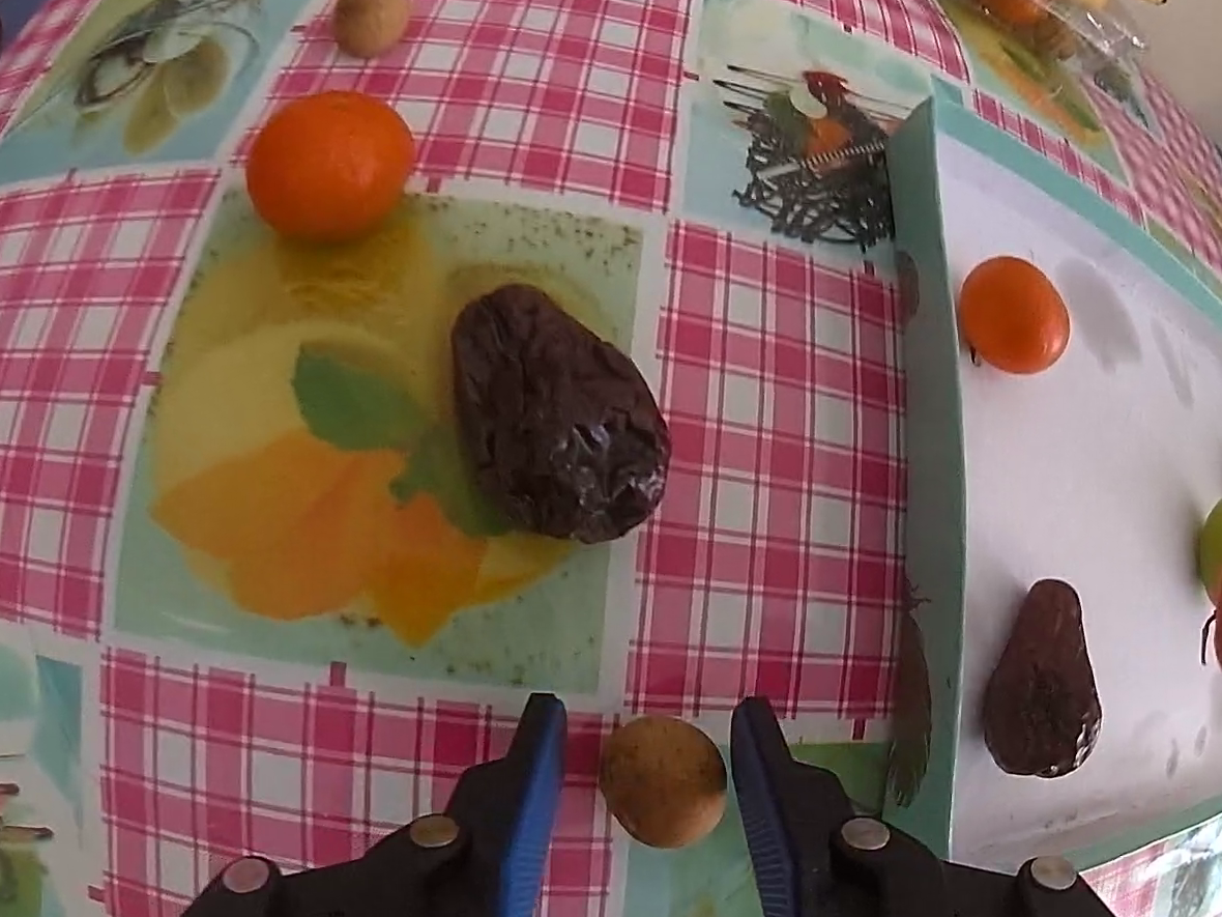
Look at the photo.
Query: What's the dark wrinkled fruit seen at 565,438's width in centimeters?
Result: 3.6 cm.
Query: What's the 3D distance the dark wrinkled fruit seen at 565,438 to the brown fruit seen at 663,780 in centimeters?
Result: 6.5 cm.
